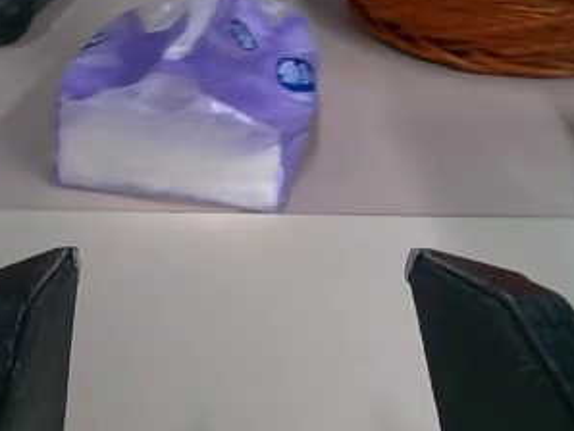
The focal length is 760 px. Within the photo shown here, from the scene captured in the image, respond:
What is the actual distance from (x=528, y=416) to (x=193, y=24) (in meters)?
0.251

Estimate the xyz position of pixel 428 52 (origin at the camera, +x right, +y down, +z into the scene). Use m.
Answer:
(0.072, -0.085, 0.412)

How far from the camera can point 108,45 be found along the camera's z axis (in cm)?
30.3

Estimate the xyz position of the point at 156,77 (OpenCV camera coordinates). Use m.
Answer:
(-0.049, -0.051, 0.280)

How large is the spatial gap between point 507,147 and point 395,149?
5.0 cm

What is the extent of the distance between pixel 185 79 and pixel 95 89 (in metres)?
0.038

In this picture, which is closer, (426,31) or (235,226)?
(235,226)

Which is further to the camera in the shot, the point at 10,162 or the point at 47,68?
the point at 47,68

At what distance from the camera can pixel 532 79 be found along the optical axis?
1.365 feet

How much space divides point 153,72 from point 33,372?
22.5cm

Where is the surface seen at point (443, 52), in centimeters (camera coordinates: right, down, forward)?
(7.9, -8.4, 40.5)

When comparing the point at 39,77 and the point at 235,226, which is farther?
the point at 39,77

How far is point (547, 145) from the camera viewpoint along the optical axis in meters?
0.358

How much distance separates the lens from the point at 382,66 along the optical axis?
42.7 centimetres

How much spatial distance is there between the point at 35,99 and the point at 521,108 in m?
0.240

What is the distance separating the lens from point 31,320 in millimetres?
74

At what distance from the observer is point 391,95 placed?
0.398 m

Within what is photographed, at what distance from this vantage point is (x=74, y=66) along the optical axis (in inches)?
11.60

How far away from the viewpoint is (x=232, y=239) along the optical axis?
283 mm

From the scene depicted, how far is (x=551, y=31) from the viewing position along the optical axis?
375mm
